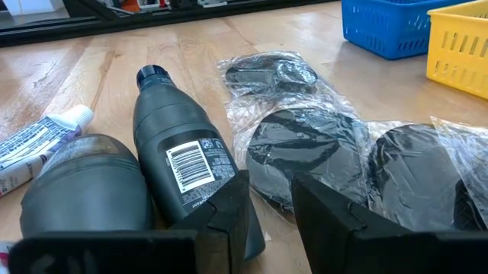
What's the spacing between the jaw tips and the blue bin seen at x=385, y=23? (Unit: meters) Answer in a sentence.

The gap is 0.240 metres.

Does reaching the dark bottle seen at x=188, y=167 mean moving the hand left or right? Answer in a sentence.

The answer is left.

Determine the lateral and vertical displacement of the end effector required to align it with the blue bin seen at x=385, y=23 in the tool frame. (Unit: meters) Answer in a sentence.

Move the gripper 0.135 metres to the right and 0.077 metres up.

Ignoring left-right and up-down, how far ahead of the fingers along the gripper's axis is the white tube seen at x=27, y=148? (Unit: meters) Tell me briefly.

About 0.067 metres.

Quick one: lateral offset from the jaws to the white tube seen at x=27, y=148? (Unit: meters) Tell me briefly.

Probably 0.168 metres to the left.

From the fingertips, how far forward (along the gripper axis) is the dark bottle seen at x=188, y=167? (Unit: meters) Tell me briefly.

Around 0.010 metres forward.

